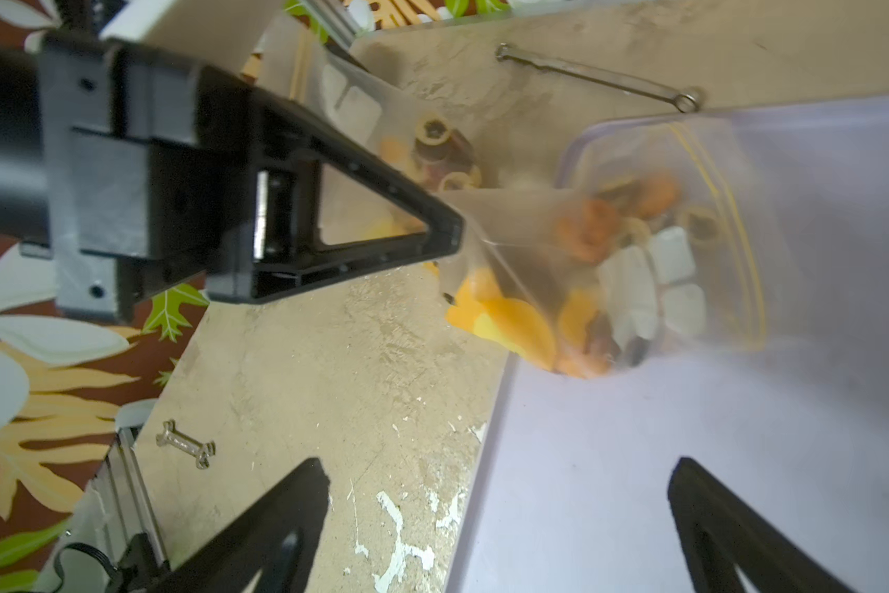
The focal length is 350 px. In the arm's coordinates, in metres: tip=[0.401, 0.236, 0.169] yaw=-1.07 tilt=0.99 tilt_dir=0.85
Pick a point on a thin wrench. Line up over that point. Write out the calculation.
Thin wrench: at (684, 98)
Spot straight below the gripper: (611, 466)
Error right in the image ≈ 0.087 m
Error up in the image ≈ 0.234 m
Image right, in the arm's axes = (cos(yaw), sin(yaw)) = (cos(-1.07), sin(-1.07)) = (0.480, -0.877)
Image up, in the arm's axes = (-sin(yaw), cos(yaw)) = (0.877, 0.480)
Move = error right × image right + error up × image up = 0.087 × (0.480, -0.877) + 0.234 × (0.877, 0.480) = (0.247, 0.036) m
Target = tip + move = (0.401, 0.236) + (0.247, 0.036) = (0.648, 0.272) m
Length of the move = √(0.247² + 0.036²) = 0.250 m
Lined up to begin with (within 0.02 m)? 0.250 ≥ 0.02, so no
